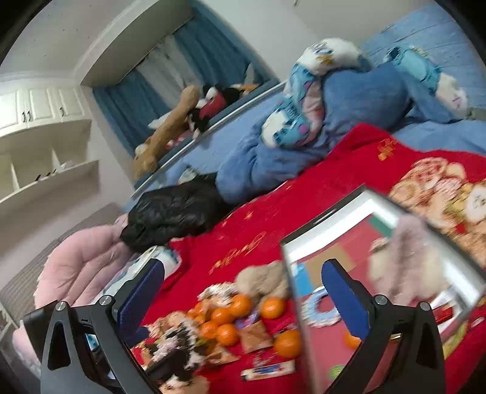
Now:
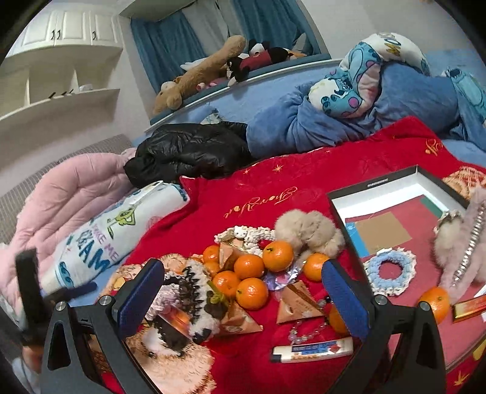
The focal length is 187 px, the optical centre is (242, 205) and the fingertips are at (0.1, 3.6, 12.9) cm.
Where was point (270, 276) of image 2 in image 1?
[240, 320]
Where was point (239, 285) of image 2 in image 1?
[217, 330]
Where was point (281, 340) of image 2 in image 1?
[248, 365]
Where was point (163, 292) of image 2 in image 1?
[167, 343]
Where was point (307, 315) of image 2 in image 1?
[262, 346]
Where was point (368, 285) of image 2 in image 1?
[302, 321]
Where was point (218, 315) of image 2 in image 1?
[203, 353]
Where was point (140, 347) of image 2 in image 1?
[162, 384]
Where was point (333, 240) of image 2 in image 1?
[281, 285]
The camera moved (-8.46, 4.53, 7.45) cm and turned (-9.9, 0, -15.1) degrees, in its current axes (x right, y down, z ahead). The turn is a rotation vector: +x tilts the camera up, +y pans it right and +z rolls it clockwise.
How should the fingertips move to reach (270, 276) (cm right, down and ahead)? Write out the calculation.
Same point in image 1: (240, 320)
Lens distortion: too large to triangulate
Estimated depth ≈ 22.8 cm
Right of the camera ≈ 3.7 cm
Down from the camera ≈ 9.2 cm
Offset = (right, down, depth) - fingertips = (3.7, 9.2, 22.8) - (0.1, 3.6, 12.9) = (3.6, 5.6, 9.9) cm
Between the fingers? no
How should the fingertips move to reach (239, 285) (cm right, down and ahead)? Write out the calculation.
Same point in image 1: (217, 330)
Lens distortion: too large to triangulate
Estimated depth ≈ 21.5 cm
Right of the camera ≈ -0.4 cm
Down from the camera ≈ 9.7 cm
Offset = (right, down, depth) - fingertips = (-0.4, 9.7, 21.5) - (0.1, 3.6, 12.9) = (-0.5, 6.1, 8.6) cm
Between the fingers? no
